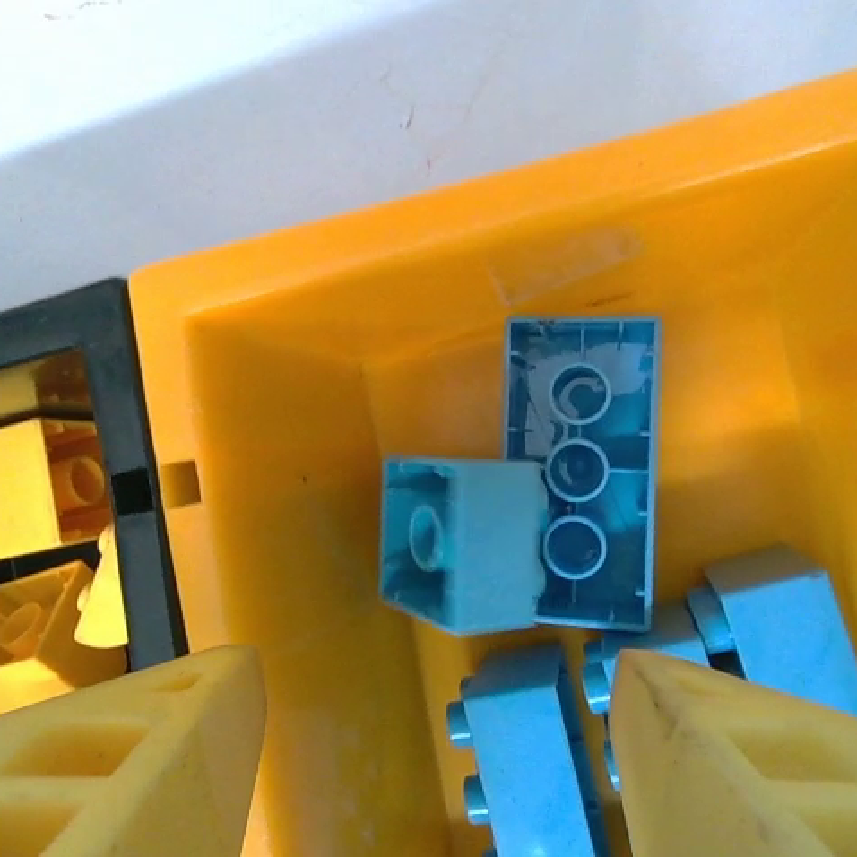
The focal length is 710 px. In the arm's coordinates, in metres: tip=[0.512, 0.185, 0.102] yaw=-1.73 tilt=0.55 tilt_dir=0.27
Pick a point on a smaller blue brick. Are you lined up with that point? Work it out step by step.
Smaller blue brick: pixel (517, 718)
Where the gripper would land: (492, 614)
Error right in the picture ≈ 0.004 m
Error up in the picture ≈ -0.023 m
Picture right, in the arm's axes = (cos(yaw), sin(yaw)) = (cos(-1.73), sin(-1.73)) = (-0.159, -0.987)
Picture up, in the arm's axes = (-sin(yaw), cos(yaw)) = (0.987, -0.159)
Move = error right × picture right + error up × picture up = 0.004 × (-0.159, -0.987) + (-0.023) × (0.987, -0.159) = (-0.023, 0.000) m
Goal = tip + move = (0.512, 0.185) + (-0.023, 0.000) = (0.489, 0.185) m
Length of the move = √((-0.023)² + 0.000²) = 0.023 m
Lined up (within 0.02 m)? 0.023 ≥ 0.02, so no
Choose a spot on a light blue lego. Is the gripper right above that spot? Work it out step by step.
Light blue lego: pixel (461, 569)
Where the gripper would land: (492, 614)
Error right in the picture ≈ -0.005 m
Error up in the picture ≈ 0.008 m
Picture right, in the arm's axes = (cos(yaw), sin(yaw)) = (cos(-1.73), sin(-1.73)) = (-0.159, -0.987)
Picture up, in the arm's axes = (-sin(yaw), cos(yaw)) = (0.987, -0.159)
Move = error right × picture right + error up × picture up = -0.005 × (-0.159, -0.987) + 0.008 × (0.987, -0.159) = (0.009, 0.004) m
Goal = tip + move = (0.512, 0.185) + (0.009, 0.004) = (0.521, 0.189) m
Length of the move = √(0.009² + 0.004²) = 0.010 m
Lined up (within 0.02 m)? 0.010 < 0.02, so yes
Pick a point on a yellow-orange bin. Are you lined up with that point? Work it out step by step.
Yellow-orange bin: pixel (809, 233)
Where the gripper would land: (492, 614)
Error right in the picture ≈ 0.056 m
Error up in the picture ≈ 0.069 m
Picture right, in the arm's axes = (cos(yaw), sin(yaw)) = (cos(-1.73), sin(-1.73)) = (-0.159, -0.987)
Picture up, in the arm's axes = (-sin(yaw), cos(yaw)) = (0.987, -0.159)
Move = error right × picture right + error up × picture up = 0.056 × (-0.159, -0.987) + 0.069 × (0.987, -0.159) = (0.059, -0.066) m
Goal = tip + move = (0.512, 0.185) + (0.059, -0.066) = (0.571, 0.119) m
Length of the move = √(0.059² + (-0.066)²) = 0.089 m
Lined up (within 0.02 m)? 0.089 ≥ 0.02, so no
